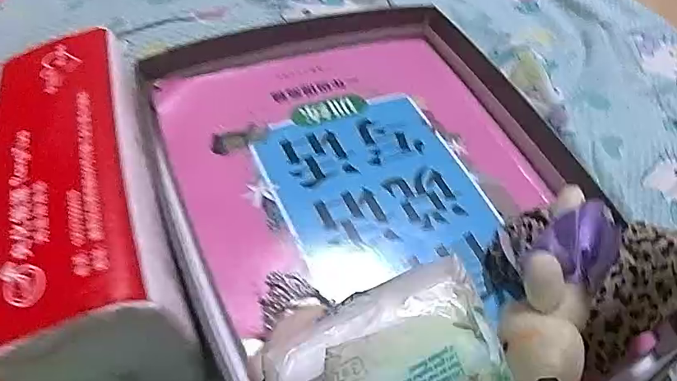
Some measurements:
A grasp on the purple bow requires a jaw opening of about 33 mm.
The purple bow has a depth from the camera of 213 mm.
